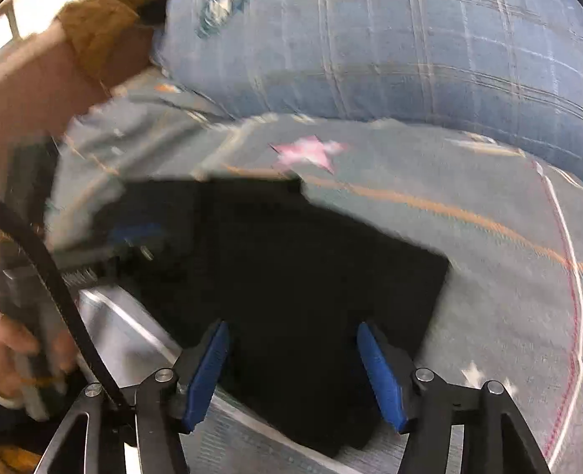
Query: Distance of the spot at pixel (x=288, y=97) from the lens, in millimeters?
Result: 433 mm
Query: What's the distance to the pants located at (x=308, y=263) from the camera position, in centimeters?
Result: 15.5 cm
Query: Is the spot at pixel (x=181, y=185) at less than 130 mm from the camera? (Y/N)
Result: N
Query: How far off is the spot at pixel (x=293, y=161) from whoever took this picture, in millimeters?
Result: 295 mm
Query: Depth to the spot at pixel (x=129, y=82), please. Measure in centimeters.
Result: 49.7 cm
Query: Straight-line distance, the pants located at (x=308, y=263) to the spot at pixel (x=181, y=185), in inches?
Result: 8.2 in
